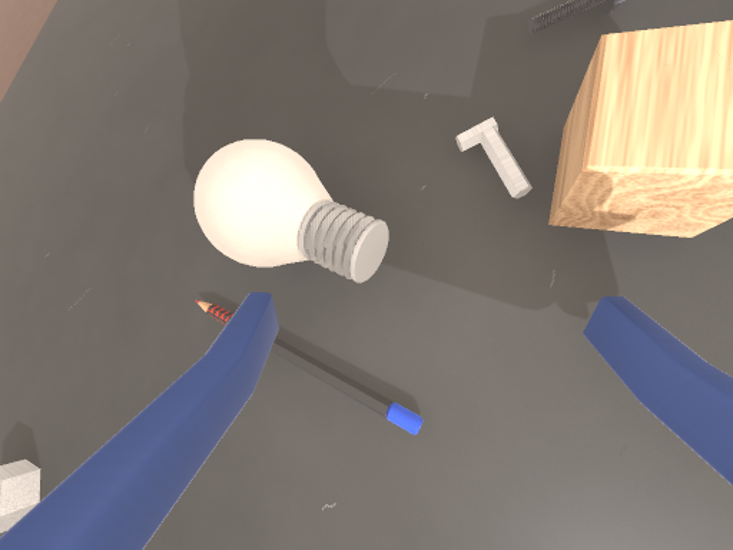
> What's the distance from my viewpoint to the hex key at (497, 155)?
Roughly 4.9 inches
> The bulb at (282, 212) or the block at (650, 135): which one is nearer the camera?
The block
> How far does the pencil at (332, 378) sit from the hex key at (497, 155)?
Roughly 4.6 inches
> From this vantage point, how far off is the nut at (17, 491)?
Roughly 7.0 inches
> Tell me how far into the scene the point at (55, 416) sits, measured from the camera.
Roughly 7.7 inches
